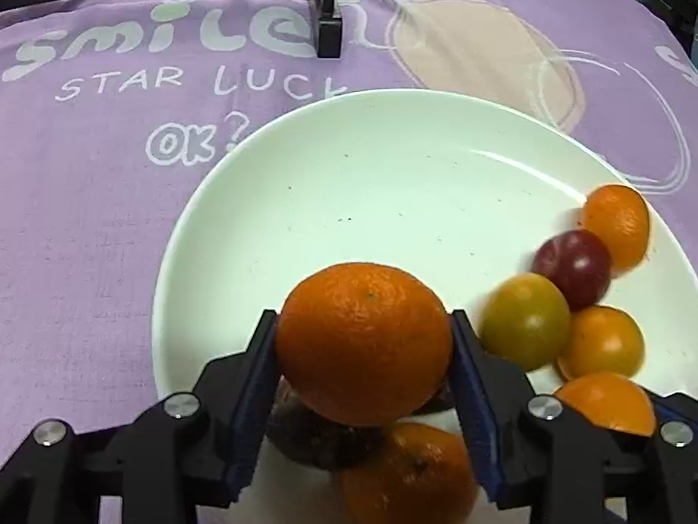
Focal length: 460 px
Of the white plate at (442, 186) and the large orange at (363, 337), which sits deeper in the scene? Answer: The white plate is further.
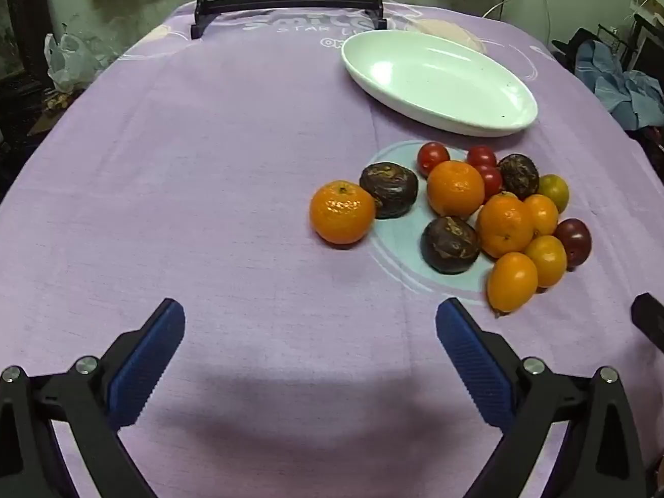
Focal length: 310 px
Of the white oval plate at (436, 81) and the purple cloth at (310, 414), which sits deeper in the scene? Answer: The white oval plate is further.
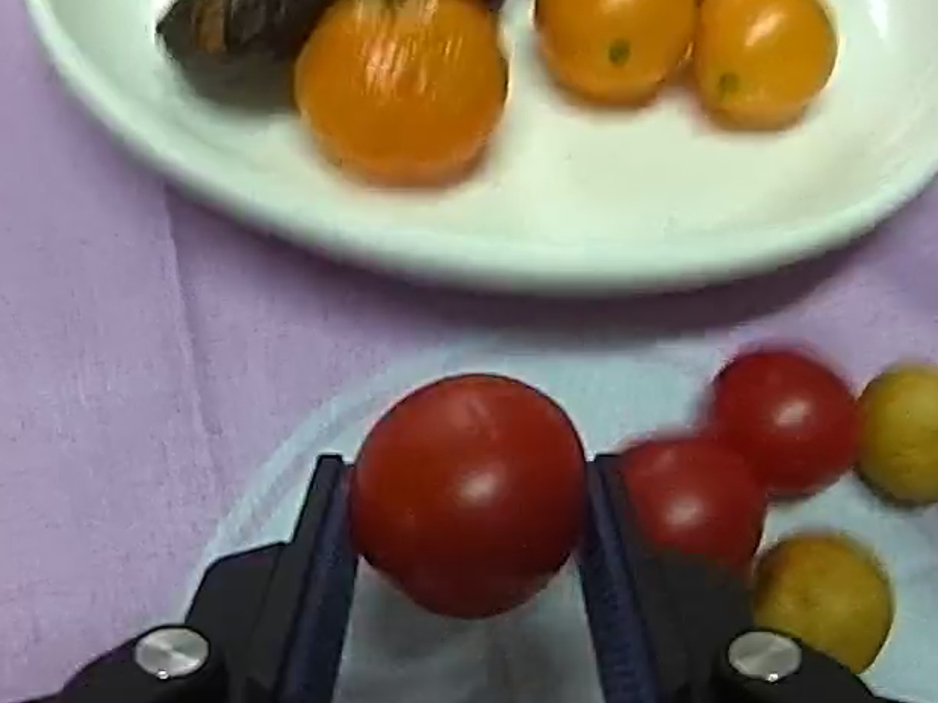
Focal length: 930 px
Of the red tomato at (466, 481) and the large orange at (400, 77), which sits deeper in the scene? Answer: The large orange is further.
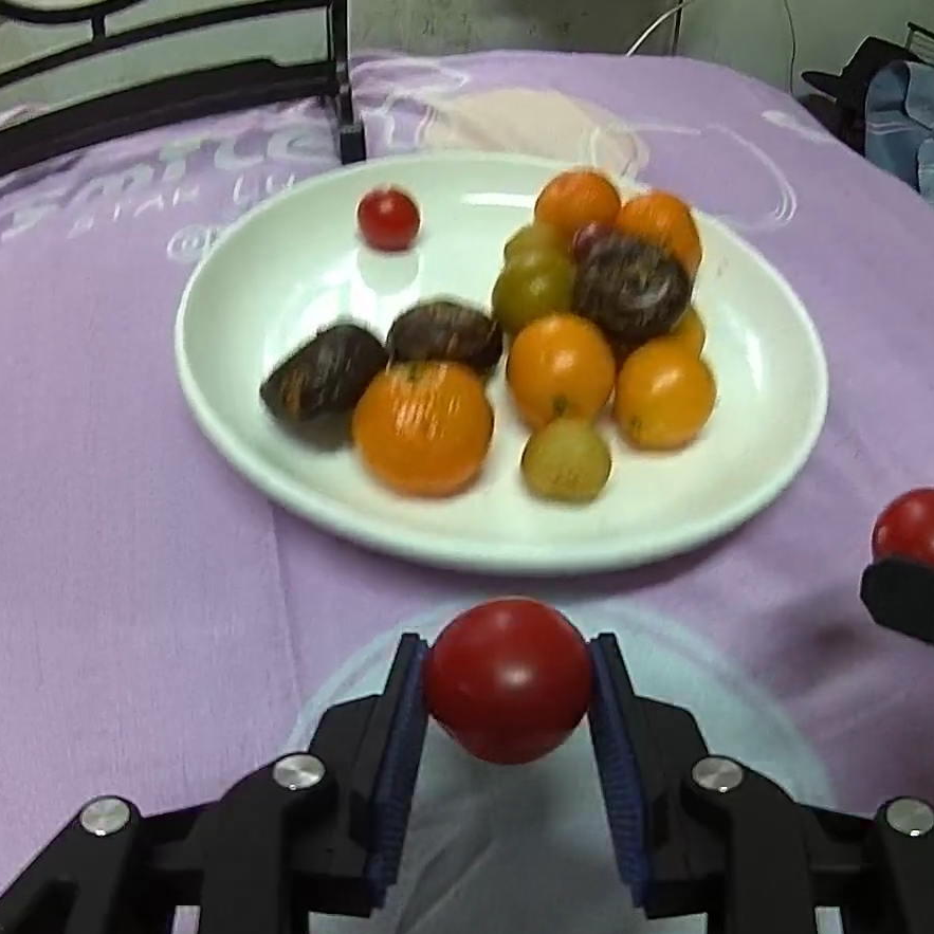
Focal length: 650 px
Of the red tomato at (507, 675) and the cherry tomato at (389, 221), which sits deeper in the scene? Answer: The cherry tomato is further.
